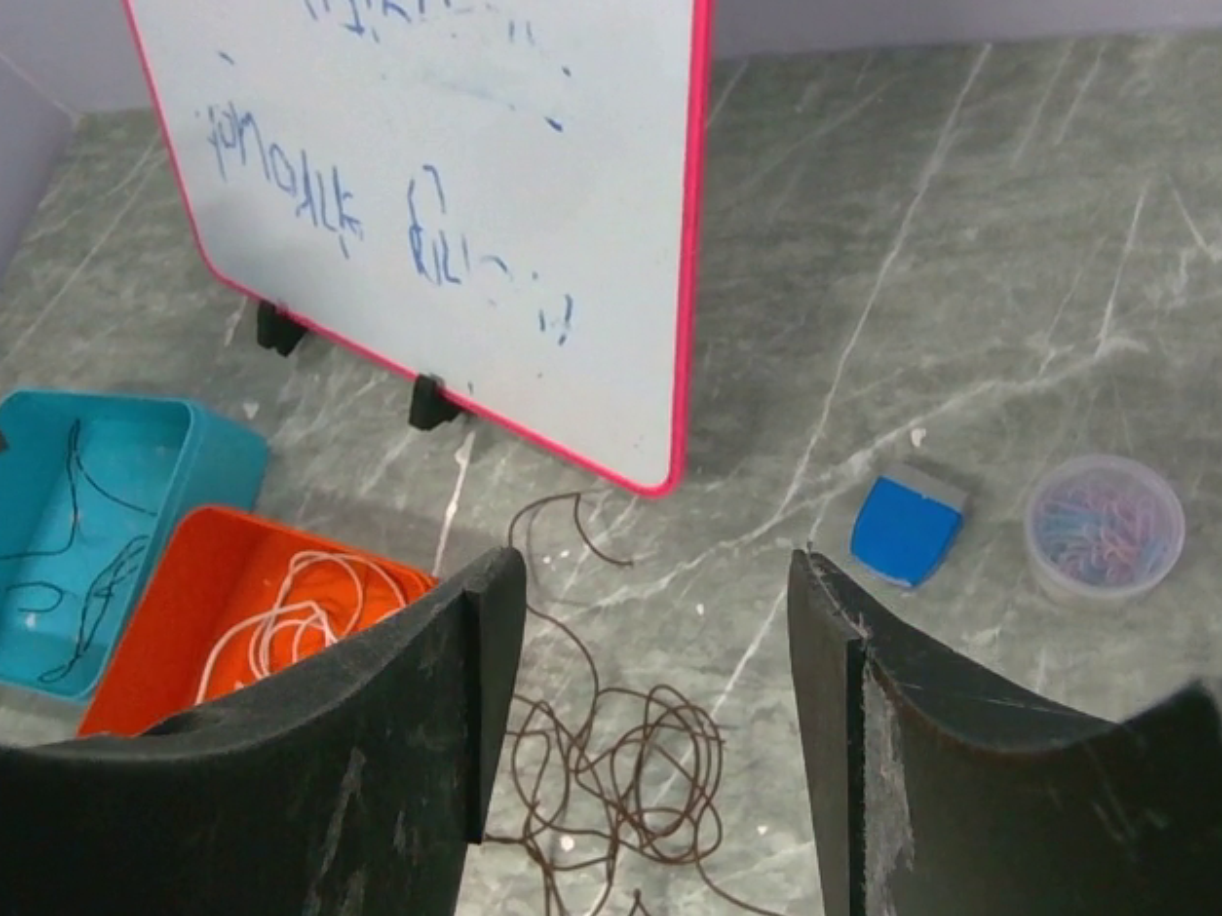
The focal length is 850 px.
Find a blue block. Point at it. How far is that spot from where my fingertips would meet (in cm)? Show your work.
Where the fingertips would meet: pixel (654, 570), depth ≈ 14.9 cm
Blue block: pixel (911, 517), depth ≈ 39.7 cm
Forward = object depth - fingertip depth = 39.7 - 14.9 = 24.8 cm
Right of the fingertips ≈ 11.1 cm
Down from the fingertips ≈ 0.7 cm
Total distance = √(forward² + right² + down²) = √(24.8² + 11.1² + 0.7²) = 27.2 cm
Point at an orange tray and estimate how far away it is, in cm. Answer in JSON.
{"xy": [227, 556], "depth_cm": 50.9}
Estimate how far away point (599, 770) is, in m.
0.42
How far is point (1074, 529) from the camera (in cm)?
34.6
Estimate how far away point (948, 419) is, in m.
0.43
